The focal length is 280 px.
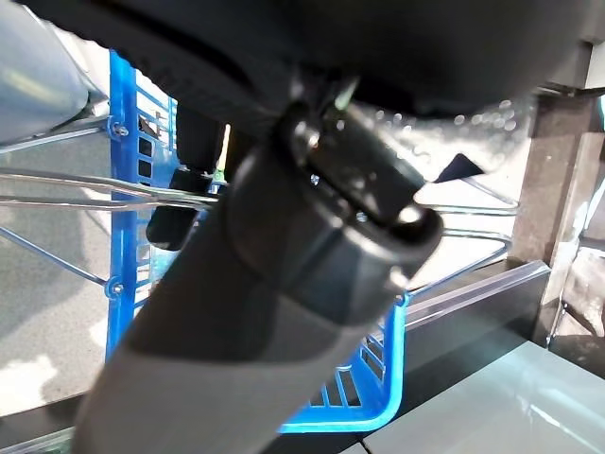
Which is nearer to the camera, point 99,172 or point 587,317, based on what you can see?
point 99,172

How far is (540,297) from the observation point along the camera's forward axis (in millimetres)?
1008

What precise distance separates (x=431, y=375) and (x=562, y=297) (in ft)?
2.430

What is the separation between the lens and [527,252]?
1.051 metres

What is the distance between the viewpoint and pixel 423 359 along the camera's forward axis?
0.763 meters

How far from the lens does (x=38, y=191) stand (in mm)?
419

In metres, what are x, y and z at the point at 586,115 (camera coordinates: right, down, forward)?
(0.868, -0.379, 0.851)

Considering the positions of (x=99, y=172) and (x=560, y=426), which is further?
(x=560, y=426)

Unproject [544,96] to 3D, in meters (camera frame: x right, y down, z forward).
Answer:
(0.715, -0.427, 0.834)

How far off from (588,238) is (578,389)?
1.708 feet

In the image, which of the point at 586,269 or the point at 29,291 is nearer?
the point at 29,291

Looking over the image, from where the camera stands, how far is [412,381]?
766 millimetres

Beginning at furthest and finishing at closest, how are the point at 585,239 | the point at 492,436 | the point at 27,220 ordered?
the point at 585,239 → the point at 492,436 → the point at 27,220

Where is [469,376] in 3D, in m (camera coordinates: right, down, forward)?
(0.528, 0.441, 0.902)

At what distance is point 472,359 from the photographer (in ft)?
2.926

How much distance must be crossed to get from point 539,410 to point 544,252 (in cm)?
52.7

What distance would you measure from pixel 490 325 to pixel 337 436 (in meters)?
0.582

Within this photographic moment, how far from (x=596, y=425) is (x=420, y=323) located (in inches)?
23.30

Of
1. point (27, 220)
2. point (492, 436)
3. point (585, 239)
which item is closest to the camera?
point (27, 220)

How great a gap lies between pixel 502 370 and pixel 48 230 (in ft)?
4.070

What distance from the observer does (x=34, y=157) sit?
40.7cm

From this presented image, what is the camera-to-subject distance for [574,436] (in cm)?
71.2

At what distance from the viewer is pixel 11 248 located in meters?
0.419
